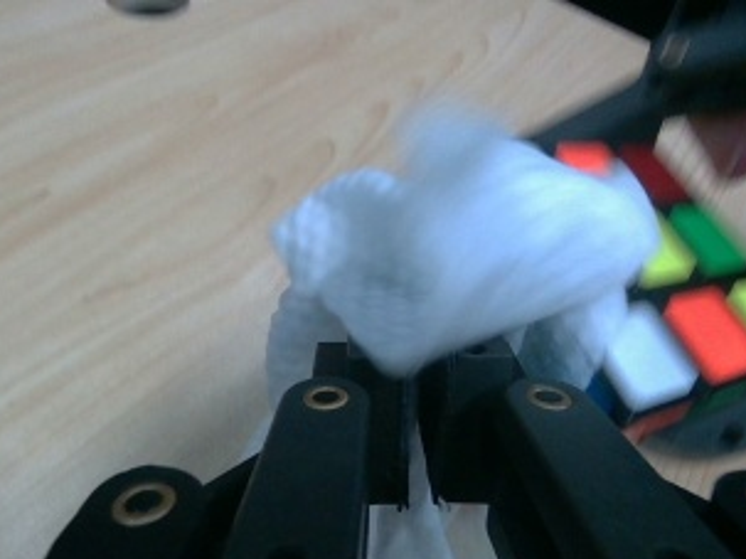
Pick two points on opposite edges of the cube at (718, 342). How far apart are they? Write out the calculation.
Physical size ~ 1.6 cm
Edge pixels: (685, 292), (741, 376)
Size in the image = sqrt((741 - 685)**2 + (376 - 292)**2) = 101 px
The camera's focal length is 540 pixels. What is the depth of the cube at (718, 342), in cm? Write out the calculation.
Depth = focal length * physical size / size in the image = 540 * 1.6 / 101 = 8.6 cm
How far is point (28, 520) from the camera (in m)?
0.153
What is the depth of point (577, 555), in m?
0.050
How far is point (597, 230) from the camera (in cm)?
7.6
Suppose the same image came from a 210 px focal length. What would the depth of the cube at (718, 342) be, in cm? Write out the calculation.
Depth = focal length * physical size / size in the image = 210 * 1.6 / 101 = 3.3 cm
